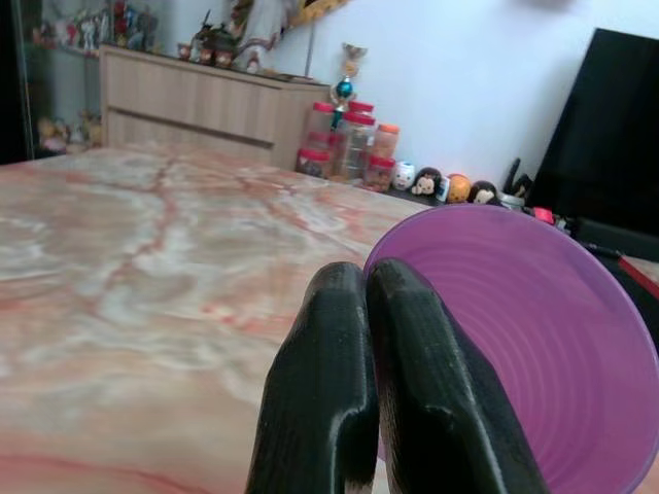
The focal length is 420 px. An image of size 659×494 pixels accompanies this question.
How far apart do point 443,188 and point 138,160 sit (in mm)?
1103

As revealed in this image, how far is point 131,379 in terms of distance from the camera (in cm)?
28.0

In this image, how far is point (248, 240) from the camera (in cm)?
52.9

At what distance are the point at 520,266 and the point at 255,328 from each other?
0.891 feet

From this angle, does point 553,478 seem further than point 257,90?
No

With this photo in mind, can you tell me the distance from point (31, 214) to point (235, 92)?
79.7 cm

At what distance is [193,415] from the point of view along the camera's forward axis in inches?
10.37

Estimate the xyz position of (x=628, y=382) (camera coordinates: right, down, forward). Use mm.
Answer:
(73, 33, 102)

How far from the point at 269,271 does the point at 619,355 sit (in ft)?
1.258

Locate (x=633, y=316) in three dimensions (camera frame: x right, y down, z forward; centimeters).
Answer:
(7.6, 1.7, 10.5)

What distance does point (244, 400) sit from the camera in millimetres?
282

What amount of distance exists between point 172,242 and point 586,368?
0.449 m

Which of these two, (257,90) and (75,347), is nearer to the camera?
(75,347)

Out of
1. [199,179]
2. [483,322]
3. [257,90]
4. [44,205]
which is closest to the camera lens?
[483,322]

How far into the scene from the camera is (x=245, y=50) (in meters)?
1.366

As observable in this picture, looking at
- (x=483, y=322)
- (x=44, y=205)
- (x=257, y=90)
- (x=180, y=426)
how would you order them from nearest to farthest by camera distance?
(x=483, y=322)
(x=180, y=426)
(x=44, y=205)
(x=257, y=90)

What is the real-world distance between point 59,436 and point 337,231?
447mm

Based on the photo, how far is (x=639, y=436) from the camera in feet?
0.310

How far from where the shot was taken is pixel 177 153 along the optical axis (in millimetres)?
860

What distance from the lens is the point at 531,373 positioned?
127mm

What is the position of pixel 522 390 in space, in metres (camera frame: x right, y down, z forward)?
(0.059, 0.044, 0.128)

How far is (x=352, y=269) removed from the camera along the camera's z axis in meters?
0.092

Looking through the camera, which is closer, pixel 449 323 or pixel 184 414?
pixel 449 323
